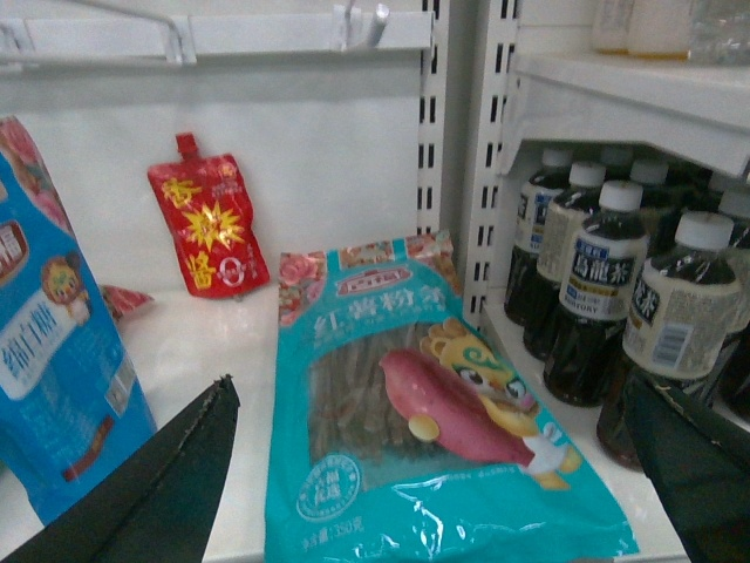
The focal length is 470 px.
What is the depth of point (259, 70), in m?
0.450
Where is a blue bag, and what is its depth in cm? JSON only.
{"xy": [53, 365], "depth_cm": 26.6}
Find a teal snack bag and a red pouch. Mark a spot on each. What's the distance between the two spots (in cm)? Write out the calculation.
Teal snack bag: at (410, 435), depth ≈ 30.0 cm
Red pouch: at (209, 229), depth ≈ 50.2 cm
Gap across the image ≈ 26.0 cm
Depth gap = 50.2 - 30.0 = 20.2 cm
Straight-line distance = √(gap across the image² + depth gap²) = √(26.0² + 20.2²) = 32.9 cm
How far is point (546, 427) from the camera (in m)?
0.321
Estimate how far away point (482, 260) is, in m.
0.596
